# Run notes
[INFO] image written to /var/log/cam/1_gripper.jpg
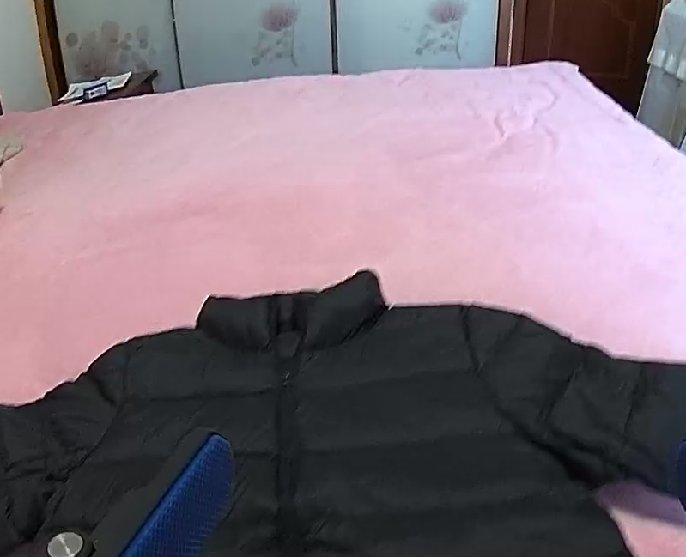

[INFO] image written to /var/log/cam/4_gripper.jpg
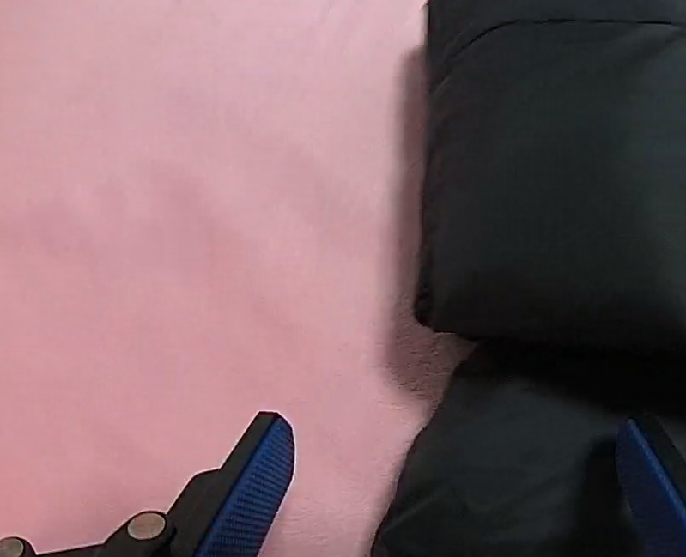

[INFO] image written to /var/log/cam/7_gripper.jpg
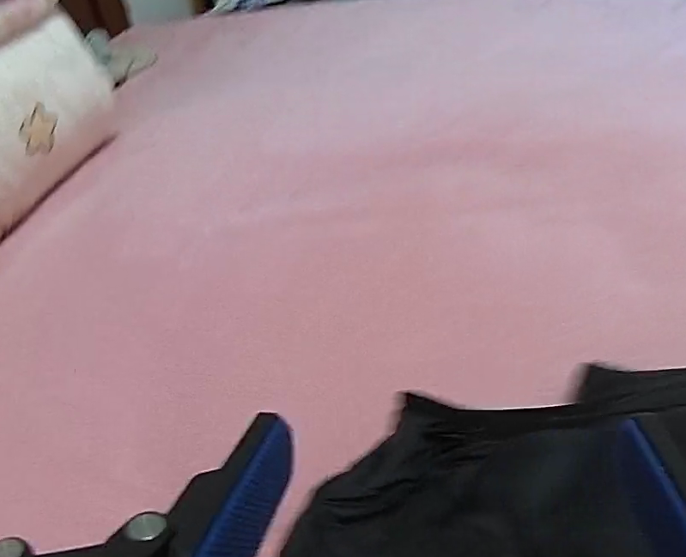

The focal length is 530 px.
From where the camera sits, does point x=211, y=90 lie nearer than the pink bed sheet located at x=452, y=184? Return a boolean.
false
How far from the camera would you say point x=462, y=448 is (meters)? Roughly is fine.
~0.20 metres
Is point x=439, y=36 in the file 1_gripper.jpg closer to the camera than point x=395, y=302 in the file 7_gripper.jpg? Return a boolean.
false
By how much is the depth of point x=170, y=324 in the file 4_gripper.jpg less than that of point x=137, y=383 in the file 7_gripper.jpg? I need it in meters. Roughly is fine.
0.13 metres
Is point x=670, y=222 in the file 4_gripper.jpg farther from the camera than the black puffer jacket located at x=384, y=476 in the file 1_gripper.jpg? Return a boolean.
false
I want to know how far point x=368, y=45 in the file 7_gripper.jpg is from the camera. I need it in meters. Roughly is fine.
~0.72 metres
